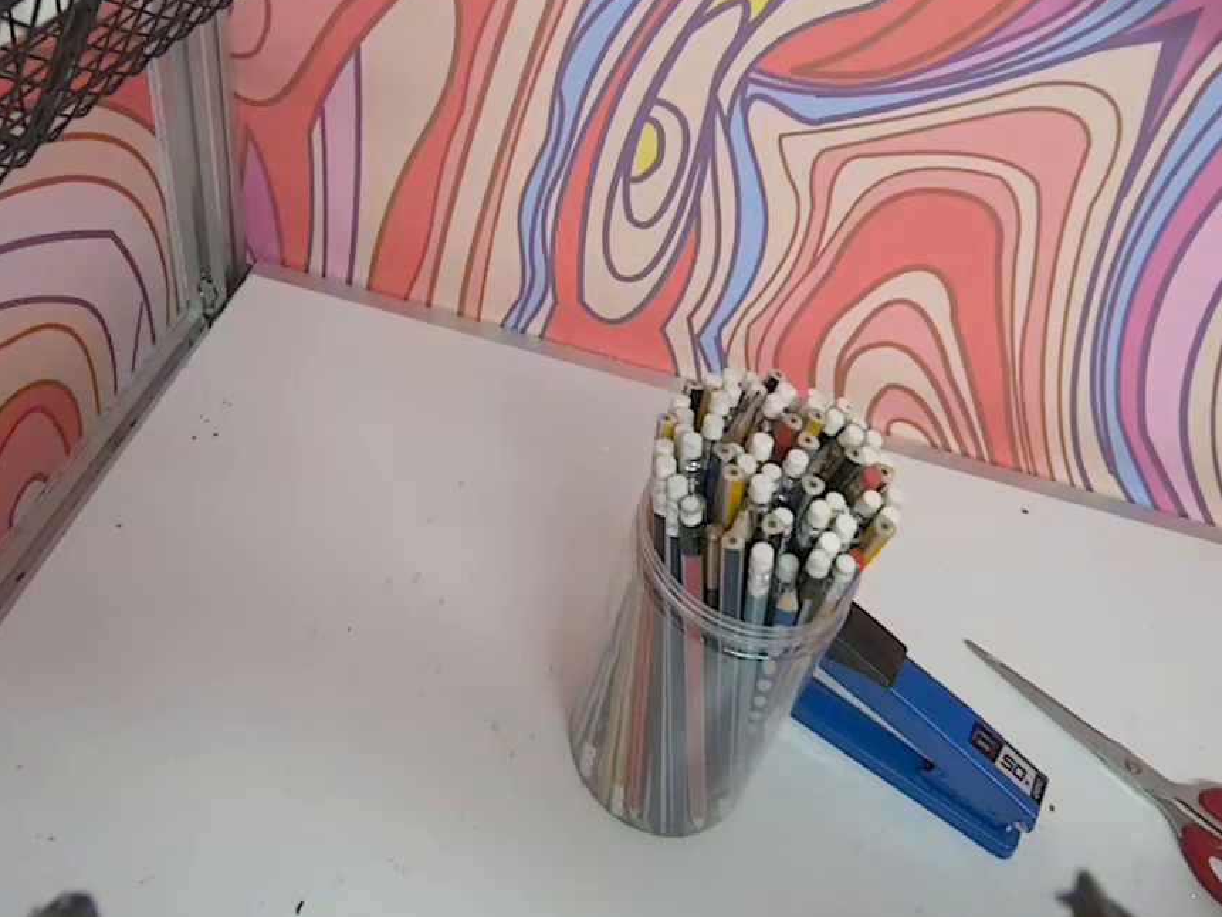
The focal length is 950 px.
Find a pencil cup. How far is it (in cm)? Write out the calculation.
Position in the image: (700, 682)
Opposite edges: (606, 652), (776, 733)
Span in pixels = √((776 − 606)² + (733 − 652)²) = 188 px
True span ≈ 7.5 cm
Distance = focal length × true span ÷ span in pixels = 950 × 7.5 ÷ 188 = 37.9 cm
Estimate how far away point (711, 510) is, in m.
0.308
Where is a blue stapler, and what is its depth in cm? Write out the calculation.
Position in the image: (880, 704)
Opposite edges: (895, 786), (956, 697)
Span in pixels = √((956 − 895)² + (786 − 697)²) = 108 px
True span ≈ 5.1 cm
Distance = focal length × true span ÷ span in pixels = 950 × 5.1 ÷ 108 = 44.9 cm
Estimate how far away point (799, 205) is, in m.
0.569
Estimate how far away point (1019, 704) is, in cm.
50.3
